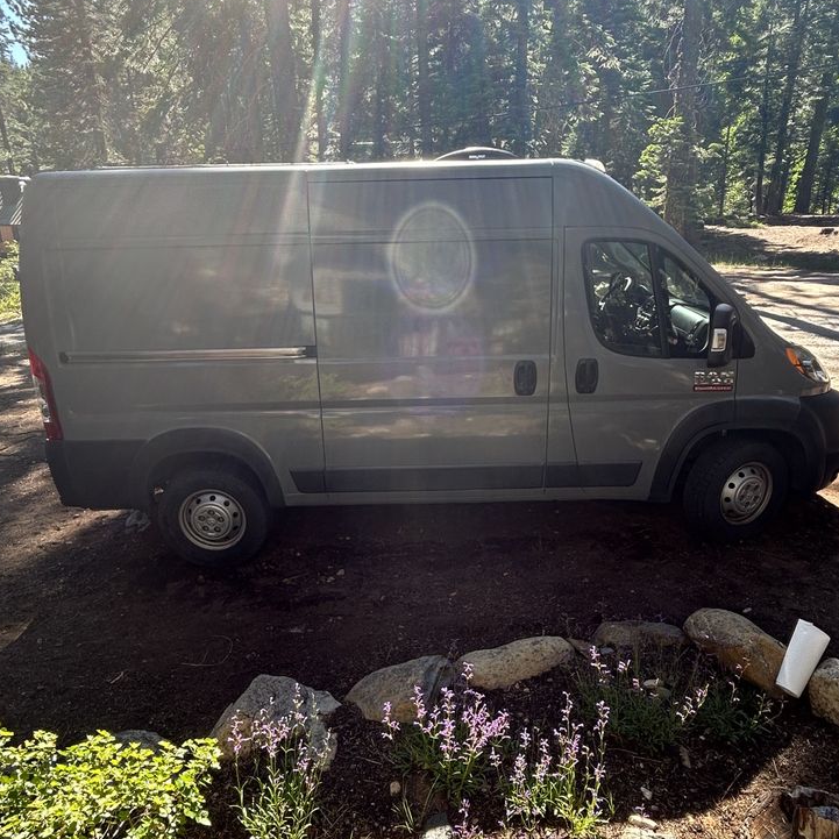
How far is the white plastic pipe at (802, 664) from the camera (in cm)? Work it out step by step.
Edge pixels: (816, 626), (786, 695)
Actual span: about 35.0 cm
Span in the image = sqrt((816 - 786)^2 + (695 - 626)^2) = 75 px
Focal length: about 660 px
Distance from the camera = focal length * actual span / span in the image = 660 * 35.0 / 75 = 308.0 cm
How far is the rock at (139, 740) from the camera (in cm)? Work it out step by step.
Edge pixels: (113, 734), (162, 743)
Actual span: about 23.0 cm
Span in the image = sqrt((162 - 113)^2 + (743 - 734)^2) = 50 px
Distance from the camera = focal length * actual span / span in the image = 660 * 23.0 / 50 = 303.6 cm
